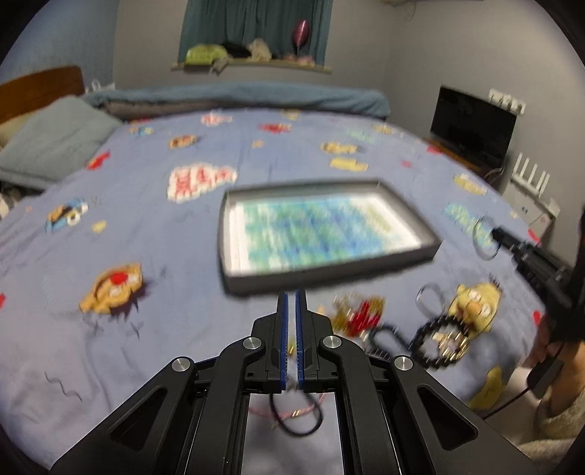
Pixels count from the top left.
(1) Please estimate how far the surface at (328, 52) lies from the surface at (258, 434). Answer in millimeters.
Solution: Best guess: 2711mm.
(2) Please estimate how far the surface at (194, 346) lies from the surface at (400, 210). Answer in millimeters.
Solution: Best guess: 372mm.
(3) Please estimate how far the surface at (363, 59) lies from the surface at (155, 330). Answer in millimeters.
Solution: Best guess: 2825mm.
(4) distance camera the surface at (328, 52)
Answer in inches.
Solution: 71in or so.
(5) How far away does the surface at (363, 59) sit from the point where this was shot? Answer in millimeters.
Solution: It's roughly 1882mm from the lens.
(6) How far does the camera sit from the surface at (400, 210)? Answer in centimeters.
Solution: Its depth is about 37cm.
